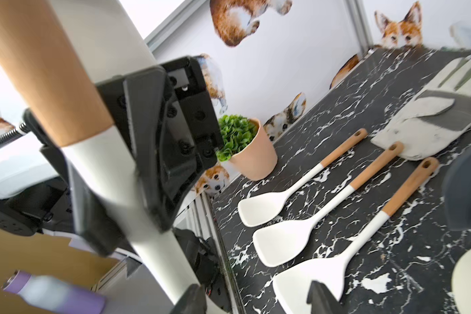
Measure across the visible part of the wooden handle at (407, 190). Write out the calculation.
Actual size ~ 12.3 cm
Opposite edges: (387, 214), (434, 158)
Size in pixels = sqrt((434 - 387)**2 + (214 - 158)**2) = 73 px
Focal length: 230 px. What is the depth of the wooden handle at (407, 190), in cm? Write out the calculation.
Depth = focal length * actual size / size in pixels = 230 * 12.3 / 73 = 38.8 cm
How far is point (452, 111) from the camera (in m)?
0.43
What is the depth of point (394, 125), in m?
0.49
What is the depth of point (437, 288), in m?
0.30
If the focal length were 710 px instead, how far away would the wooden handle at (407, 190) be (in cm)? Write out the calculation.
Depth = focal length * actual size / size in pixels = 710 * 12.3 / 73 = 119.6 cm
